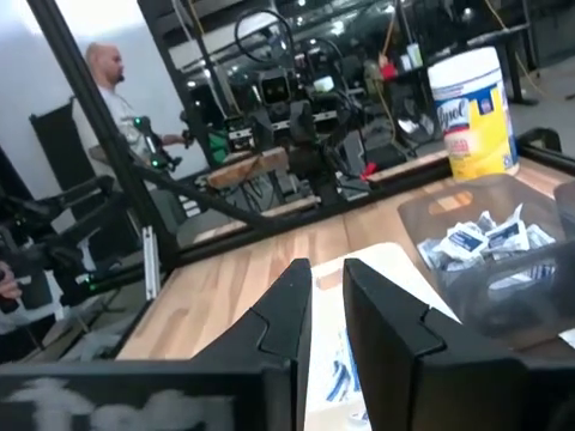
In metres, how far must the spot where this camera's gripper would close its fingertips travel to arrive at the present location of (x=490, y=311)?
0.281

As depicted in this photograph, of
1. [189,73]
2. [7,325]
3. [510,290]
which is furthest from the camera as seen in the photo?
[189,73]

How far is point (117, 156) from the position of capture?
2.539 feet

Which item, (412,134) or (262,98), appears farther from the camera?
(412,134)

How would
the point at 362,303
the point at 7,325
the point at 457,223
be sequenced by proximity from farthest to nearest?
the point at 7,325 → the point at 457,223 → the point at 362,303

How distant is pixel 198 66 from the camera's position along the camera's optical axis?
11.548 ft

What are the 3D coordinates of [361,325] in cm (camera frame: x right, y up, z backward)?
(1.7, -2.5, -8.9)

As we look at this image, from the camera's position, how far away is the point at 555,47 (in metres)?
4.364

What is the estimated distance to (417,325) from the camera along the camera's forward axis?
0.069 metres

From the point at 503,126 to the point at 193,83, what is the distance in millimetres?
3219

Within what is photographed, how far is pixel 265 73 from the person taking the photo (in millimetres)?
637

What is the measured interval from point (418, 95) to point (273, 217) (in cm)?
346.9

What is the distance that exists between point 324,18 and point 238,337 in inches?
174.97

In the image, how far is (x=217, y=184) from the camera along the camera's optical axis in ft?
6.050

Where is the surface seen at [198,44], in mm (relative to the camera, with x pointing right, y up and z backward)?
(-797, 1528, -3499)

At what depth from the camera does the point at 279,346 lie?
0.062 meters

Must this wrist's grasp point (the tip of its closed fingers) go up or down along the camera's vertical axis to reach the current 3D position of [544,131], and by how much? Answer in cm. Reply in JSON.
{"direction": "up", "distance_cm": 17.3}

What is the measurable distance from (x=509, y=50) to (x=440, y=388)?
17.332 feet

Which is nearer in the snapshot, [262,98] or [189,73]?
[262,98]

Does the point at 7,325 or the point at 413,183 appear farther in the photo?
the point at 7,325

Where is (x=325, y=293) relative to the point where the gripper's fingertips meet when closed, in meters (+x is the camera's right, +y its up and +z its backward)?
(0.029, -0.069, -0.326)

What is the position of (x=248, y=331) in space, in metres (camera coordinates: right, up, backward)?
(-0.007, -0.020, -0.067)

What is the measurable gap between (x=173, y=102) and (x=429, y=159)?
316.0cm

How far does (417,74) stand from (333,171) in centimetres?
349.8

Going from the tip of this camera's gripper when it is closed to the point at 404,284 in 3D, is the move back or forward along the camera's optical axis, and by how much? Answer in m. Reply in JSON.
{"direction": "forward", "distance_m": 0.296}

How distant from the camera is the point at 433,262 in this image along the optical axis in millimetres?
451

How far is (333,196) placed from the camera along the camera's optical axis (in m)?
0.792
